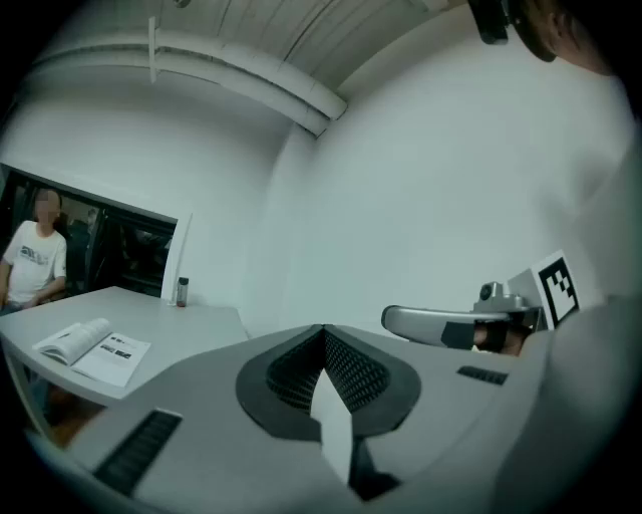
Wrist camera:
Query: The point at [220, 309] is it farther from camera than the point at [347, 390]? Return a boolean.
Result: True
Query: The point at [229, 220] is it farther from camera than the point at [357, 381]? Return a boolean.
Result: True
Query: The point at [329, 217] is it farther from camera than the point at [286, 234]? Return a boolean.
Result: False
